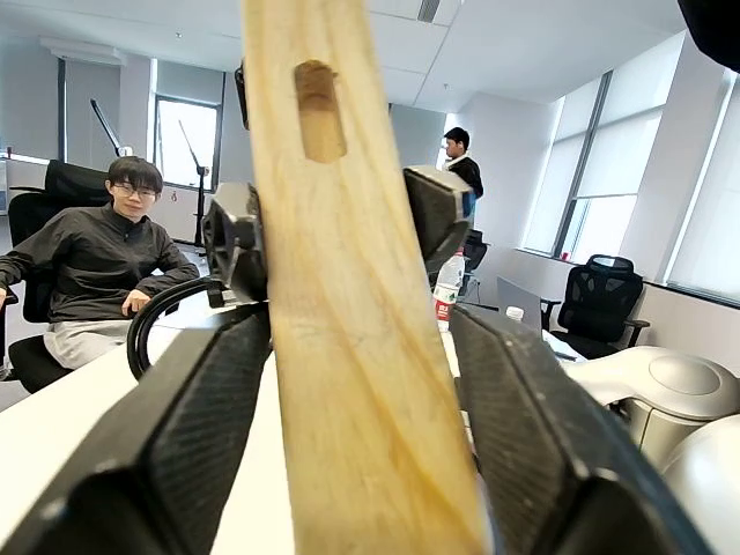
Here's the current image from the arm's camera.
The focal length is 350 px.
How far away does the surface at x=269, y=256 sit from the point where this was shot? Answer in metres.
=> I'd estimate 0.089 m.
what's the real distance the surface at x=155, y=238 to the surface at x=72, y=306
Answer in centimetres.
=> Roughly 38.6 cm in a straight line.
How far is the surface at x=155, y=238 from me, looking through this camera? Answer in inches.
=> 56.2 in or so.
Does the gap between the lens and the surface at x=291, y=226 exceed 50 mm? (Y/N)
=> Y
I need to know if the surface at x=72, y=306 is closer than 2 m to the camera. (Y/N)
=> Y
